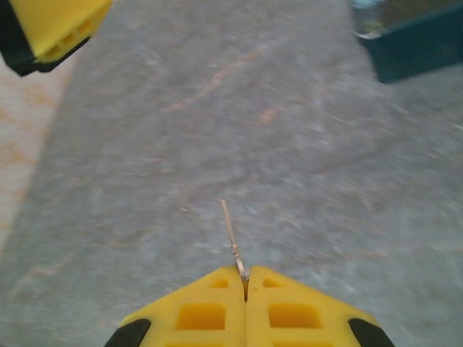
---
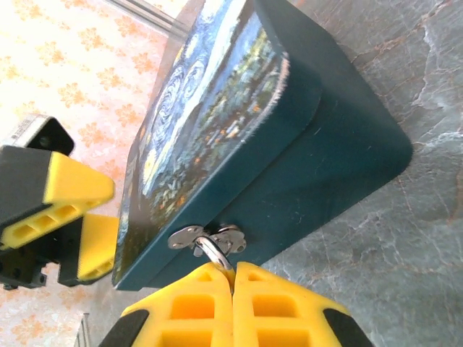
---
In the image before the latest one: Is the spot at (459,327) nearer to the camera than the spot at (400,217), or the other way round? The spot at (459,327)
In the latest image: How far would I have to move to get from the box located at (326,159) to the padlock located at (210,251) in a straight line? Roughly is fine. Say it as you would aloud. Five centimetres
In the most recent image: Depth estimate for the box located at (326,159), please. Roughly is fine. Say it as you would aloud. Ten centimetres
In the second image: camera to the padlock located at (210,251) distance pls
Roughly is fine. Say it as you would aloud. Ten centimetres
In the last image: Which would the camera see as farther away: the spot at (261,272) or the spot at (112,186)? The spot at (112,186)
